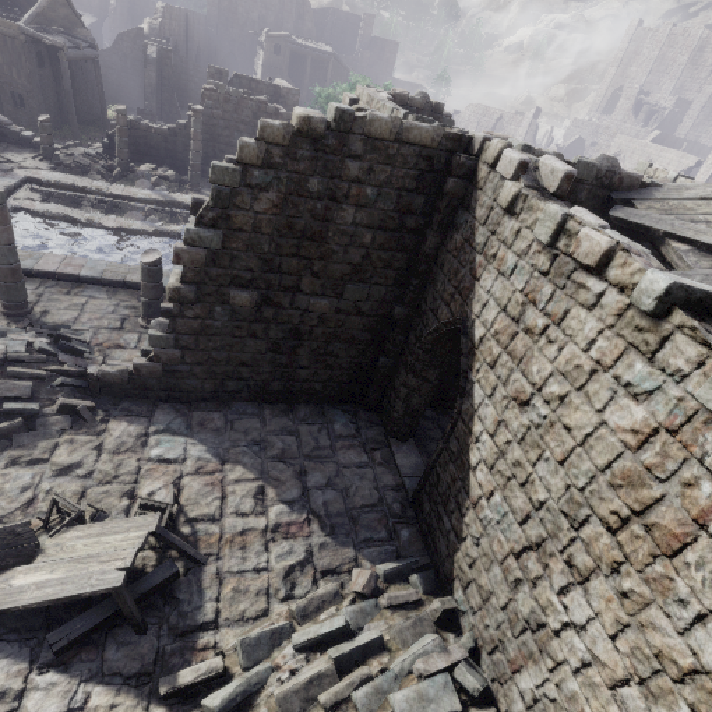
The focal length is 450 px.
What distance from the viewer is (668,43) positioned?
209ft

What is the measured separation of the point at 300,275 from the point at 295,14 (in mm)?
61731

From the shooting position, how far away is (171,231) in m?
19.6

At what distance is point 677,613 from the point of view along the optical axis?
4135 mm

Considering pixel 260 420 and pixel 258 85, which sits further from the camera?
pixel 258 85

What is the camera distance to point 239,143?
7.92 metres

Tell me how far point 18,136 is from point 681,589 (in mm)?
31337

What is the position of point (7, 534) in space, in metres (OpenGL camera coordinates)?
(-5.43, -2.78, -6.73)

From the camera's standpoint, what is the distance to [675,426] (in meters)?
4.38

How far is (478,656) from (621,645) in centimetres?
309

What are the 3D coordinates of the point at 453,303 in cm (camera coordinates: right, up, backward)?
(184, 99, -865)

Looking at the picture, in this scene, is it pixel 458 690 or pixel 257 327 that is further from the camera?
pixel 257 327

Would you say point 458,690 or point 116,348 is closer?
point 458,690

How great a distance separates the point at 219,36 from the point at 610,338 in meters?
68.2

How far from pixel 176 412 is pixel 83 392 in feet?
6.93

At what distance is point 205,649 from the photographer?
21.8ft

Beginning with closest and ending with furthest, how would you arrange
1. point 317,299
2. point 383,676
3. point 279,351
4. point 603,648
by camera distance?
1. point 603,648
2. point 383,676
3. point 317,299
4. point 279,351

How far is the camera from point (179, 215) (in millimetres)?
21381

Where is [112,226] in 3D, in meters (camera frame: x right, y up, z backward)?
(-10.26, 5.40, -18.58)

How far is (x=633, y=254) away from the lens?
507 centimetres

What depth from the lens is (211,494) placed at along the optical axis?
350 inches

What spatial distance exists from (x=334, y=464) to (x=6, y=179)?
62.9 ft

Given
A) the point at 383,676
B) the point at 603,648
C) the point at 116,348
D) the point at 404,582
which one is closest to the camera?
the point at 603,648
